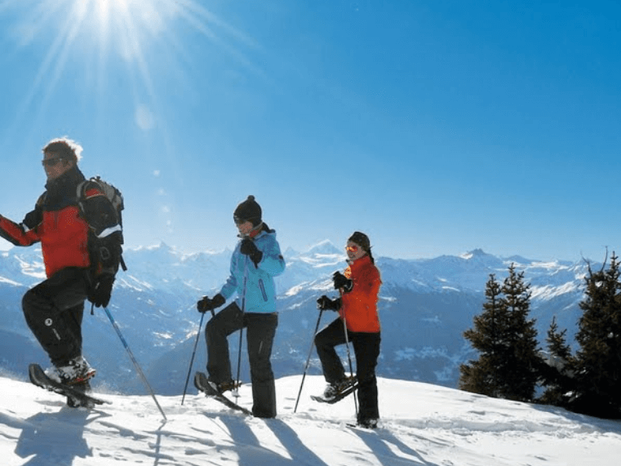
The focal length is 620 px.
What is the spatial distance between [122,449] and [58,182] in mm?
3274

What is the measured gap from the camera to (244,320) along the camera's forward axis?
8.64 meters

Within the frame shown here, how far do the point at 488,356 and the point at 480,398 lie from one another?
7.51 metres

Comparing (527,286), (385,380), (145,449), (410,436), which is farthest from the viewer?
(527,286)

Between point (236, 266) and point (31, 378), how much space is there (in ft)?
10.4

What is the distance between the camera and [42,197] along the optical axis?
6937 mm

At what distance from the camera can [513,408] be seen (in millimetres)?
14352

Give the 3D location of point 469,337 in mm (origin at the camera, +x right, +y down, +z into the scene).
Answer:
(5481, 3747, 22605)

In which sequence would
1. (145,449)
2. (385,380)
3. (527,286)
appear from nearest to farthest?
(145,449), (385,380), (527,286)

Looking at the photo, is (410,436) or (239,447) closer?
(239,447)

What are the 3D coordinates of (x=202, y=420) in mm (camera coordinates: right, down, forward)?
(-1276, 2188, 7019)

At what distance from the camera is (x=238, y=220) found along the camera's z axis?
865 centimetres

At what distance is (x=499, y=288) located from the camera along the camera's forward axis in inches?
901

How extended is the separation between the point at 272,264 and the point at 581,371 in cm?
1388

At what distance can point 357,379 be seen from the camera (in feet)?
30.0

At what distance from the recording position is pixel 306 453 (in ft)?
20.0

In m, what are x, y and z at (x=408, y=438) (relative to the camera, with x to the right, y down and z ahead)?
(1.24, 2.72, 8.24)

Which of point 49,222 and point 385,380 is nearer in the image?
point 49,222

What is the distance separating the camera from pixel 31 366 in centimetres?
642

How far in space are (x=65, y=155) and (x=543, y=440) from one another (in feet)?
27.9

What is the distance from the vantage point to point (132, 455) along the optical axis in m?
4.98

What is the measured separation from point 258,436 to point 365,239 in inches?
151

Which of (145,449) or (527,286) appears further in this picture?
(527,286)
